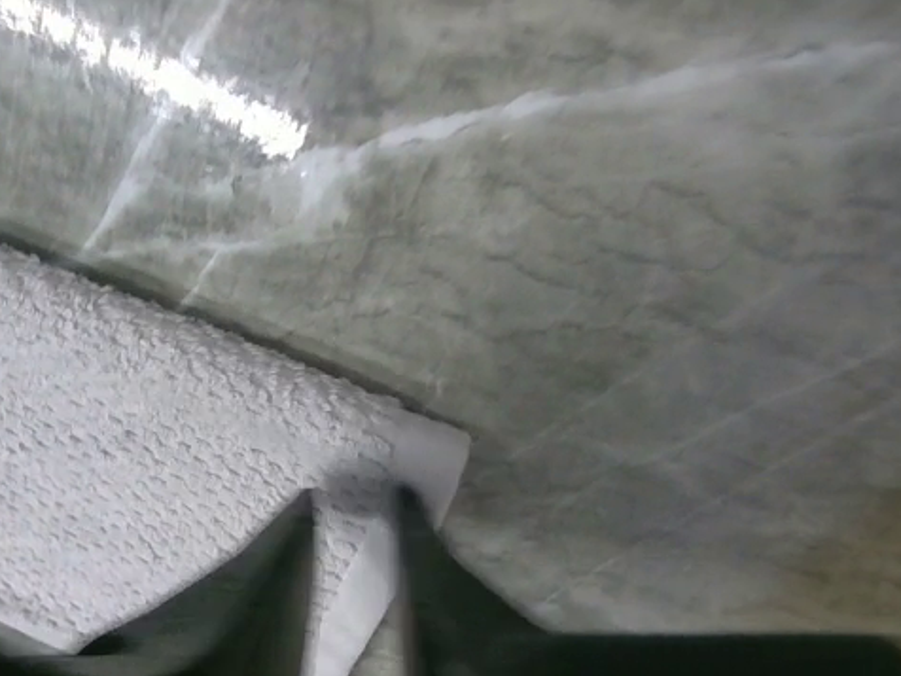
### Estimate the straight-line distance from the gripper tips to the white towel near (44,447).
3.0 in

